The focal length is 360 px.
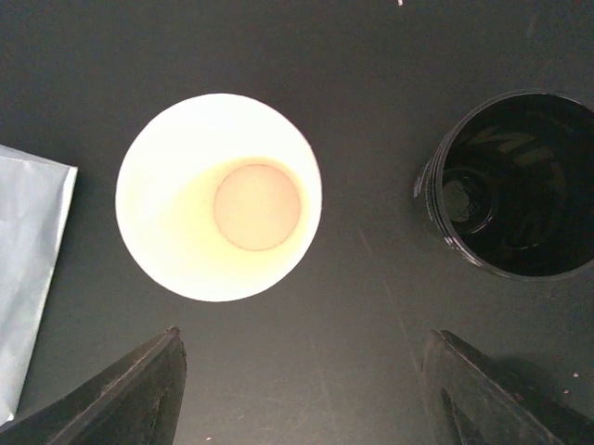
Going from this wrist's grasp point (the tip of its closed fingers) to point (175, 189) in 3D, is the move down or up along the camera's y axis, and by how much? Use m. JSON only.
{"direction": "up", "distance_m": 0.051}

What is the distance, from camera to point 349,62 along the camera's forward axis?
0.28 metres

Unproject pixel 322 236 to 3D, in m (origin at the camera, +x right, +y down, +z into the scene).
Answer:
(0.022, 0.010, 0.276)

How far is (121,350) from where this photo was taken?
0.29m

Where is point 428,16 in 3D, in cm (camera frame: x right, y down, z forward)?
(10.2, -15.7, 27.1)

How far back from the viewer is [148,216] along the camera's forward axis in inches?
6.52

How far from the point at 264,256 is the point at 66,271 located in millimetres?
172

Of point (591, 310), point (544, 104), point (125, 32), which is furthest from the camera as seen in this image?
point (125, 32)

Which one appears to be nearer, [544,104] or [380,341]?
[544,104]

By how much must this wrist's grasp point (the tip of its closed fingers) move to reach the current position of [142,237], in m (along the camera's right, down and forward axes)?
(-0.069, -0.027, 0.064)

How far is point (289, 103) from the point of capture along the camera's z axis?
27.8 centimetres

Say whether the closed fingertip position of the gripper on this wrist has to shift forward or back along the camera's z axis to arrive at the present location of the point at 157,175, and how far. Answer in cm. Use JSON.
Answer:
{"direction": "forward", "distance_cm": 7.3}

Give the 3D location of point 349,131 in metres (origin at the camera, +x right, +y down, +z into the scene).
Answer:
(0.043, -0.070, 0.275)

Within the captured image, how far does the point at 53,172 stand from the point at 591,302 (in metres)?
0.40

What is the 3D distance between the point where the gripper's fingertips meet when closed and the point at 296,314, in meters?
0.18

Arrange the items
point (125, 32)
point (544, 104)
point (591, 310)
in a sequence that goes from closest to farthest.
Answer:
point (544, 104) → point (591, 310) → point (125, 32)

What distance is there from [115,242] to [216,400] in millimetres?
147

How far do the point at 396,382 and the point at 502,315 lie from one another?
9.3 centimetres

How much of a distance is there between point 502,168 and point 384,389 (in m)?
0.18

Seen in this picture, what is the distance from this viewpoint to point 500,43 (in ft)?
0.88

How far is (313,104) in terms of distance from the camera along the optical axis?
27.7cm

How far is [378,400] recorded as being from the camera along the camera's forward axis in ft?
0.89

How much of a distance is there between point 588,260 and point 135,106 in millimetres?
308

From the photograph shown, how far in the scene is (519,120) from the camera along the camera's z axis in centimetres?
19.2

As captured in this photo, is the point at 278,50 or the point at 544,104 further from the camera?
the point at 278,50

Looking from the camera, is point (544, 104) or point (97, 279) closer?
point (544, 104)

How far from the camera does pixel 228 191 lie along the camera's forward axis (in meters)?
0.26
